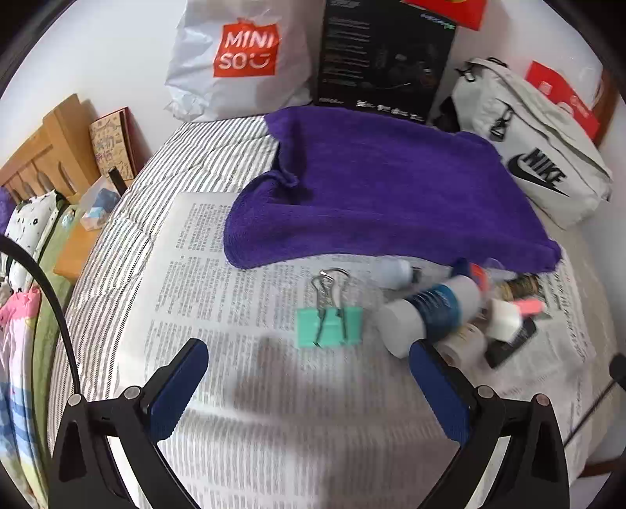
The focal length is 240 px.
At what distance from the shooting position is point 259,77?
0.245 m

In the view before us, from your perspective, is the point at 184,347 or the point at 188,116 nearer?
the point at 184,347

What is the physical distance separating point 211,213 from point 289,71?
0.252 m

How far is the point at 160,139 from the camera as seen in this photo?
19.11 inches

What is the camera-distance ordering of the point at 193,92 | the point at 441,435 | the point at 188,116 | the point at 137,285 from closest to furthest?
the point at 441,435, the point at 137,285, the point at 193,92, the point at 188,116

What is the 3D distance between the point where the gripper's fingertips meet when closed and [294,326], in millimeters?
31

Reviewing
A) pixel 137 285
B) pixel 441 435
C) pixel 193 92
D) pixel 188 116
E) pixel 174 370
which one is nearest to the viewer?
pixel 174 370

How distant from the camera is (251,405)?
129 mm

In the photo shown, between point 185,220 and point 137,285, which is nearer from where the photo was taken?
point 137,285

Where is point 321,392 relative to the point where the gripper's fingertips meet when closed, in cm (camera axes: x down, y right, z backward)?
(4.0, 0.8, -0.5)

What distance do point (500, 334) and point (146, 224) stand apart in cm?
34.0

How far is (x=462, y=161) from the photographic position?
0.923 ft

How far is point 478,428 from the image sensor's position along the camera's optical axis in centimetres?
4.6

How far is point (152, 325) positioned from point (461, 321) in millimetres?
225

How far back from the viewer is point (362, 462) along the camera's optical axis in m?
0.109

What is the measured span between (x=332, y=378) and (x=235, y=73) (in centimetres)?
36.7

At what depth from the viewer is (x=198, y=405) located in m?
0.125

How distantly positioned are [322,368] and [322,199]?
14.9 cm

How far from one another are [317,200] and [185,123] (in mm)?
306

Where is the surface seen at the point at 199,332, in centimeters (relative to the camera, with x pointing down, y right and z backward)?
(4.2, -7.7, -15.2)

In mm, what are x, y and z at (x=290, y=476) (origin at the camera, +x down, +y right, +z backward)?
(121, -11, -104)

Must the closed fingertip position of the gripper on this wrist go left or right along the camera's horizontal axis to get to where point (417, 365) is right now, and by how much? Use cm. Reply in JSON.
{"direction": "right", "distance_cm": 5.1}

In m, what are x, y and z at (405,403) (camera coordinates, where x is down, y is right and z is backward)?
(0.086, 0.063, -0.132)

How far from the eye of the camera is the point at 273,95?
0.942 feet

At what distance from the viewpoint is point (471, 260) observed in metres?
0.183

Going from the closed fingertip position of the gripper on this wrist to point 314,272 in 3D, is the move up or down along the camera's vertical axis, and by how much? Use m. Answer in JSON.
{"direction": "up", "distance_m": 0.034}
